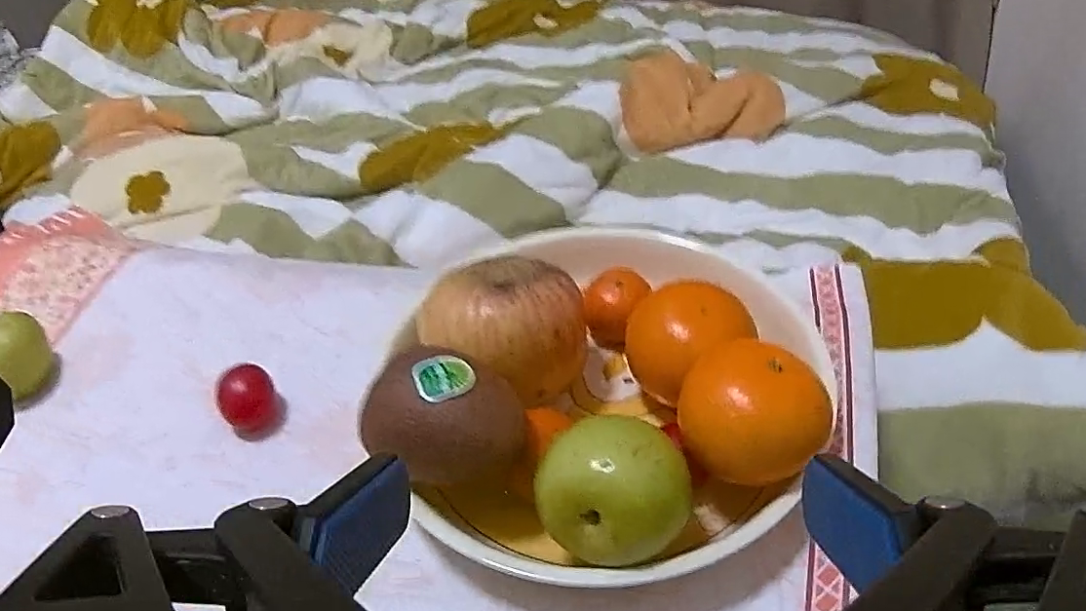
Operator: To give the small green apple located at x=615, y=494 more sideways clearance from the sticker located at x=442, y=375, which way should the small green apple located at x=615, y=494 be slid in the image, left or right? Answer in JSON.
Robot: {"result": "right"}
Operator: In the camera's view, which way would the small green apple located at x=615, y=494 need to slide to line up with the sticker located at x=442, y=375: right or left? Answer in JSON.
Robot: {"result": "left"}
